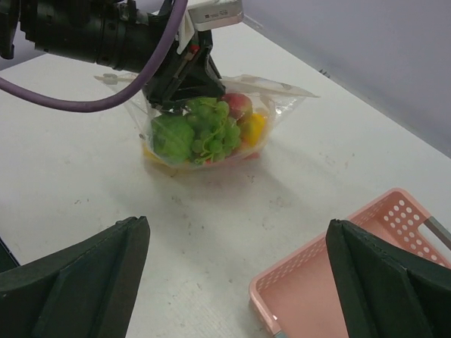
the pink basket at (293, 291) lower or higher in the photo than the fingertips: lower
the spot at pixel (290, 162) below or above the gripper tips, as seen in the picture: above
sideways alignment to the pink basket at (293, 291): right by 76 millimeters
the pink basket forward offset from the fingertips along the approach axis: 102 millimeters
